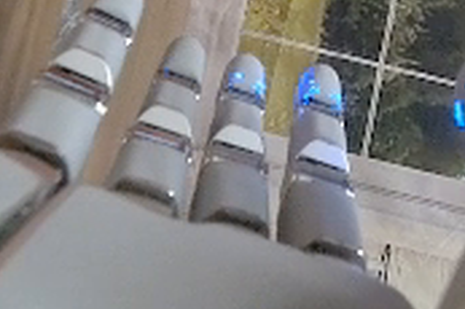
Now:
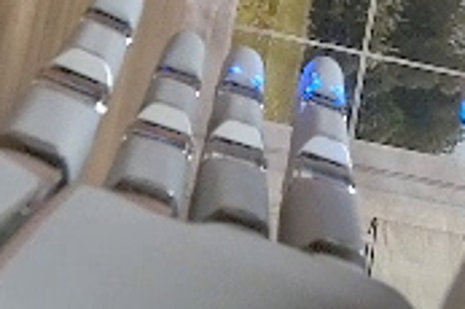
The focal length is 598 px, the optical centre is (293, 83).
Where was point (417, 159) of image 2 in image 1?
[436, 183]
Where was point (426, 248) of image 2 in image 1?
[443, 281]
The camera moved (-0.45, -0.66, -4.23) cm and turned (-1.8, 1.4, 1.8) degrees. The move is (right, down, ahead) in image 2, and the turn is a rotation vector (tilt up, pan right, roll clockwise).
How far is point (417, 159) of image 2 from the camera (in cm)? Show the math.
Match in image 1: (436, 183)
Lens distortion: small, but non-square pixels can throw off triangulation
Depth ≈ 56.6 cm
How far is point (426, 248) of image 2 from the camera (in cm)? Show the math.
Match in image 1: (443, 281)
Lens distortion: small, but non-square pixels can throw off triangulation
Depth ≈ 56.1 cm
